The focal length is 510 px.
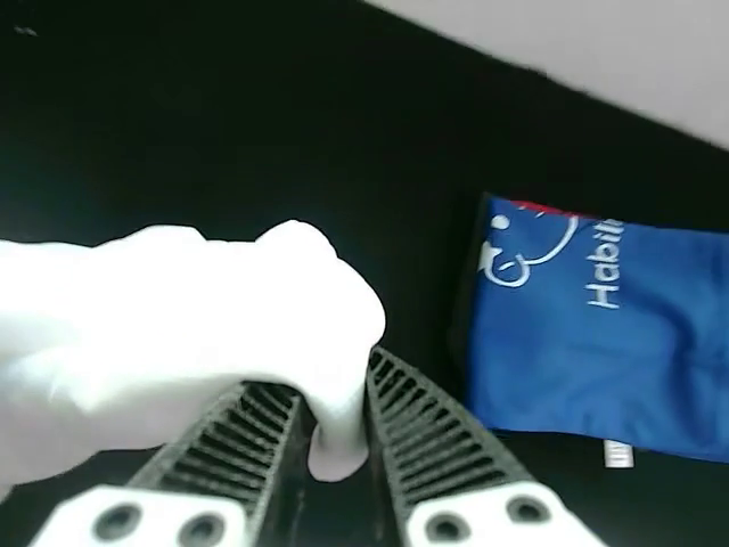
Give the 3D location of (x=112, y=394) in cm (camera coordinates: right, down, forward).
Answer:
(-6.1, 2.8, 11.8)

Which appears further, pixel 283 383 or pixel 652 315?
pixel 652 315

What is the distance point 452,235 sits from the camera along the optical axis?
1.302ft

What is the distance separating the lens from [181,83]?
39.6 centimetres

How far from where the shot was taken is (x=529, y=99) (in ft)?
1.48

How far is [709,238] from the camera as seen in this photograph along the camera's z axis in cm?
36.5

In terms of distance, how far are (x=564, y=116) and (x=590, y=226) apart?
0.449 feet

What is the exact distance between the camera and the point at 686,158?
46.4cm

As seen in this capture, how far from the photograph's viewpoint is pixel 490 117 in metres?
0.44

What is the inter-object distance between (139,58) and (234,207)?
14.3 centimetres

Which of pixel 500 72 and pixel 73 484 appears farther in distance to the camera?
pixel 500 72

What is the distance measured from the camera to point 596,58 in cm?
45.8

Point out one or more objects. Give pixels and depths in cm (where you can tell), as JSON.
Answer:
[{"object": "folded blue shirt", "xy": [592, 331], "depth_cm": 33.3}, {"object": "white shirt", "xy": [171, 308]}]

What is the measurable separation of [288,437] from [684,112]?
1.688 ft

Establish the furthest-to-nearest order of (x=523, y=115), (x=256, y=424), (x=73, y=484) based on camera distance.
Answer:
(x=523, y=115), (x=73, y=484), (x=256, y=424)

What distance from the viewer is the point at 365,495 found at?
0.33 meters

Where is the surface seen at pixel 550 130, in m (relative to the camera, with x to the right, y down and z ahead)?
(0.150, -0.124, 0.446)

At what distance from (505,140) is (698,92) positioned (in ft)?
0.61
